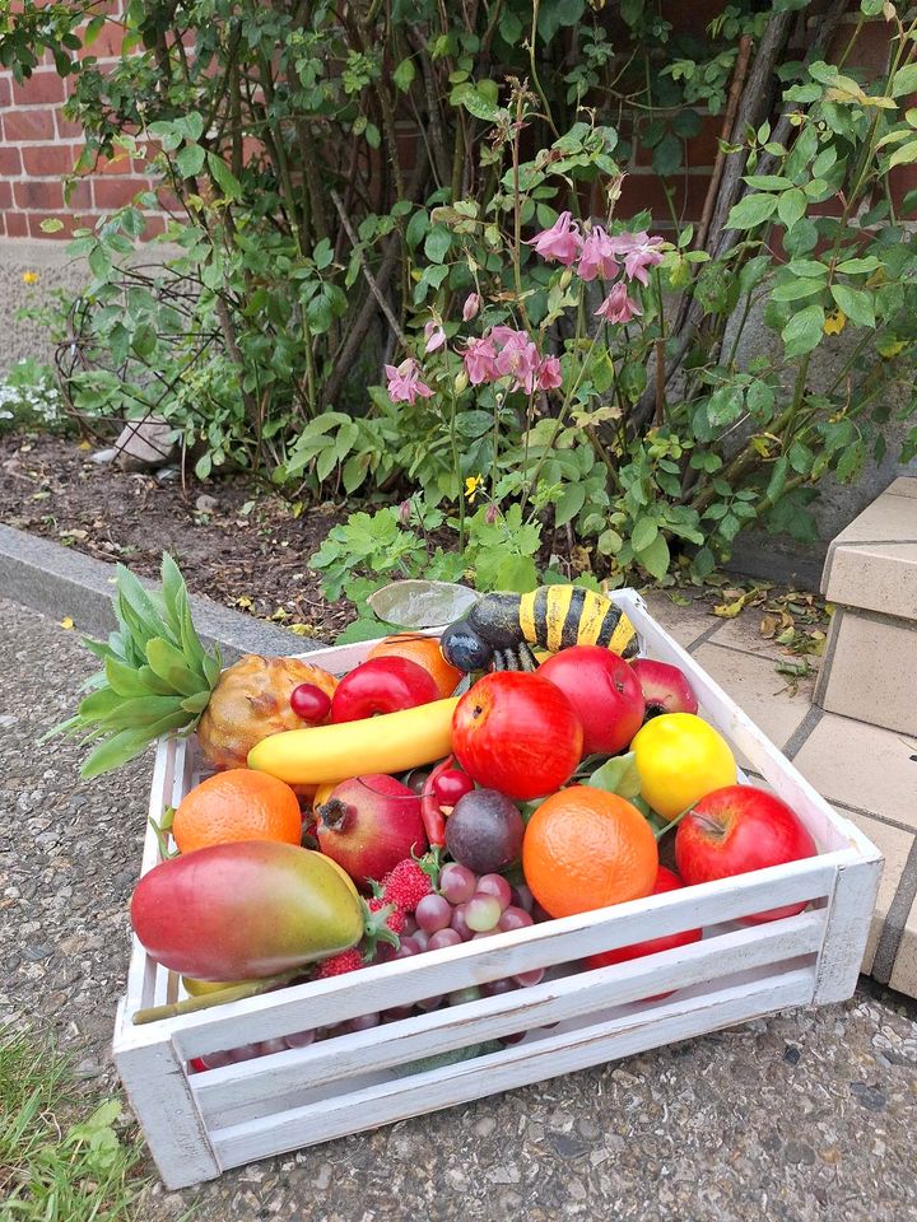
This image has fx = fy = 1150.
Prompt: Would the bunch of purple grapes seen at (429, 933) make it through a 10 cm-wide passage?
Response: yes

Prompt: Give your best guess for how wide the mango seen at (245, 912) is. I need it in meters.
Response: 0.064 m

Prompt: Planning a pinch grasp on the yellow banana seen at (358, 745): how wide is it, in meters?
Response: 0.029 m

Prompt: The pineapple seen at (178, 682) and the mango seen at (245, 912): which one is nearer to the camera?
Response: the mango

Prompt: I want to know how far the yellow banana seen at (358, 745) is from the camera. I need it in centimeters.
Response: 66.7 cm

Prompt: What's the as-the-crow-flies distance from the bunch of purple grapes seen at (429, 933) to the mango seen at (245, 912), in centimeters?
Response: 10.2 cm

